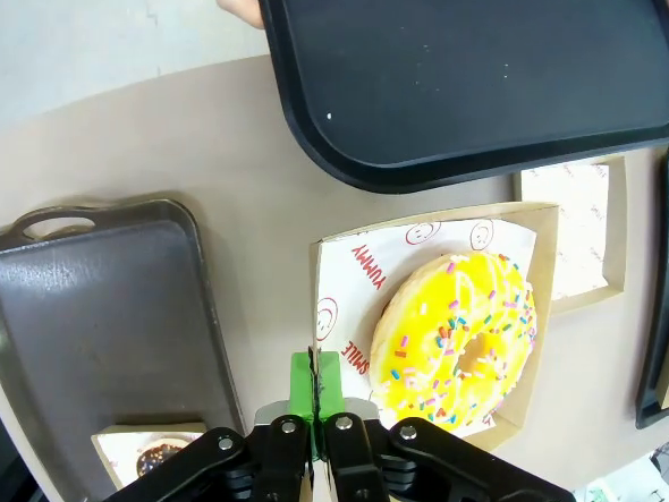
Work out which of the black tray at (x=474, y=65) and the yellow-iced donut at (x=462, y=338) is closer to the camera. the yellow-iced donut
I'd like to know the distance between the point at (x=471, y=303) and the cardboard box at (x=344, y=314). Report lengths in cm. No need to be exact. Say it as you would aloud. five centimetres
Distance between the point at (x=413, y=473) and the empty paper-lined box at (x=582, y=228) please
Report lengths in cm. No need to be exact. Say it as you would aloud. thirty-seven centimetres
